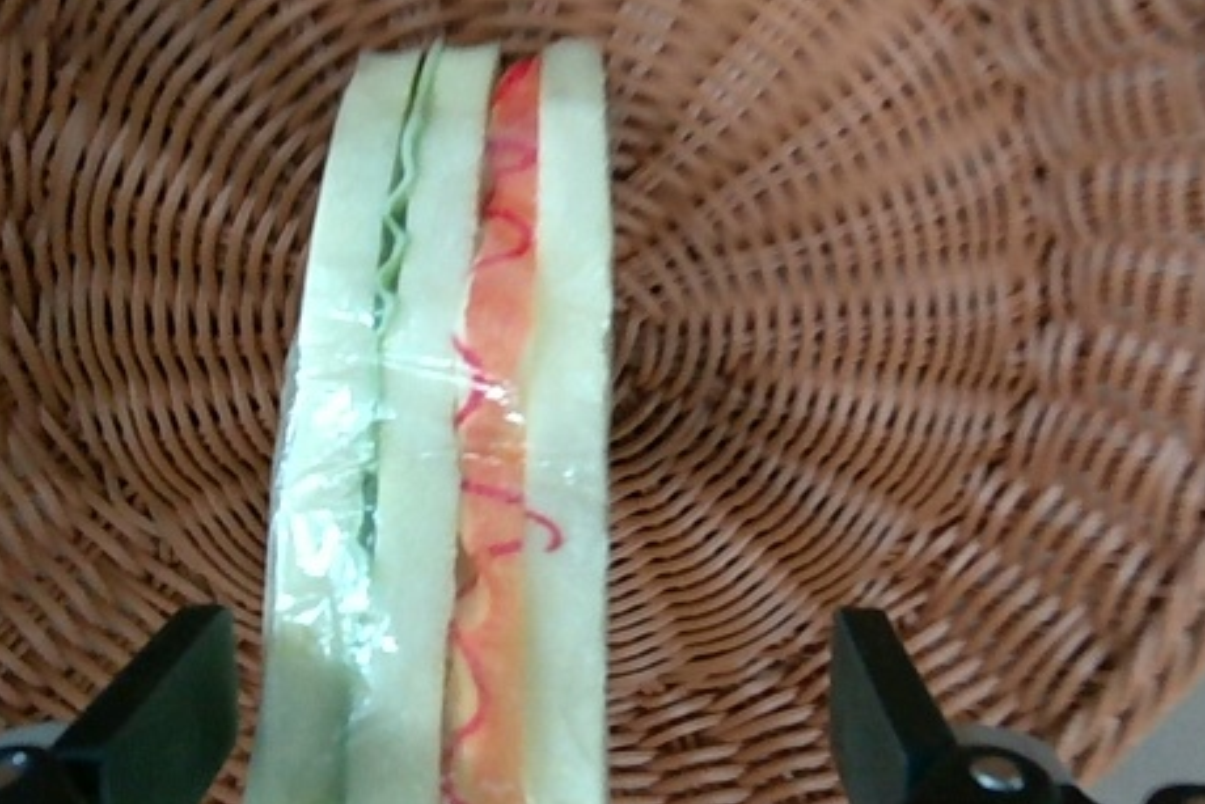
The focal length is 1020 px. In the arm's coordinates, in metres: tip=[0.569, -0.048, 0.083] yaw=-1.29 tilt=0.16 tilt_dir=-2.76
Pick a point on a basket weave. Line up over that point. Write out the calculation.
Basket weave: at (954, 234)
Spot straight below the gripper: (542, 624)
Offset right in the image ≈ 0.086 m
Offset up in the image ≈ 0.046 m
Image right, in the arm's axes = (cos(yaw), sin(yaw)) = (cos(-1.29), sin(-1.29)) = (0.277, -0.961)
Image up, in the arm's axes = (-sin(yaw), cos(yaw)) = (0.961, 0.277)
Move = offset right × image right + offset up × image up = 0.086 × (0.277, -0.961) + 0.046 × (0.961, 0.277) = (0.068, -0.070) m
Target = tip + move = (0.569, -0.048) + (0.068, -0.070) = (0.637, -0.118) m
Length of the move = √(0.068² + (-0.070)²) = 0.098 m
Lined up before the move (within 0.02 m)? 0.098 ≥ 0.02, so no
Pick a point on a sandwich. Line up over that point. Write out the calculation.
Sandwich: at (457, 522)
Spot straight below the gripper: (542, 624)
Offset right in the image ≈ -0.012 m
Offset up in the image ≈ 0.022 m
Image right, in the arm's axes = (cos(yaw), sin(yaw)) = (cos(-1.29), sin(-1.29)) = (0.277, -0.961)
Image up, in the arm's axes = (-sin(yaw), cos(yaw)) = (0.961, 0.277)
Move = offset right × image right + offset up × image up = -0.012 × (0.277, -0.961) + 0.022 × (0.961, 0.277) = (0.018, 0.018) m
Target = tip + move = (0.569, -0.048) + (0.018, 0.018) = (0.587, -0.030) m
Length of the move = √(0.018² + 0.018²) = 0.025 m
Lined up before the move (within 0.02 m)? 0.025 ≥ 0.02, so no
